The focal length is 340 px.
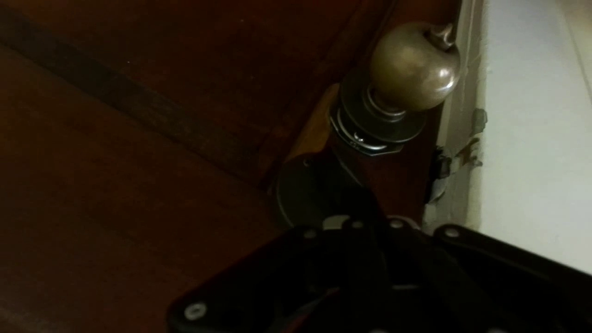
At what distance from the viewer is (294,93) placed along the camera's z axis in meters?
0.261

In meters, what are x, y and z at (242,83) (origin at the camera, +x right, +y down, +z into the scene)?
(-0.041, -0.062, 0.248)

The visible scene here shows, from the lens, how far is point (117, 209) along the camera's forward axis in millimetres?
158

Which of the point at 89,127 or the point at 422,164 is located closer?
the point at 89,127

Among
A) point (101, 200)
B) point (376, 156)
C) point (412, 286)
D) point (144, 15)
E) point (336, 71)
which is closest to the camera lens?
point (412, 286)

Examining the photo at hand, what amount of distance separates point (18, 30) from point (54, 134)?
89 millimetres

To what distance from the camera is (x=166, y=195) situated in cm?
17.1

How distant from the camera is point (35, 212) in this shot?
5.68 inches

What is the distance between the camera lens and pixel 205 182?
0.607 ft

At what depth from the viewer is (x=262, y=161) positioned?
0.210 meters

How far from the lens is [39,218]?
144 millimetres

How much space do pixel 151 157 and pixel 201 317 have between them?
0.118 m

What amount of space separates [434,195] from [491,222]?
0.032 metres

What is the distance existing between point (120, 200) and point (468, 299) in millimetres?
150

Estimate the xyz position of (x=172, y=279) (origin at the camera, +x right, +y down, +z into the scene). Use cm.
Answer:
(-5.5, 4.8, 14.9)

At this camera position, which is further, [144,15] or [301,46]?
[301,46]

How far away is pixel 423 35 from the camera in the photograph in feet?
0.618
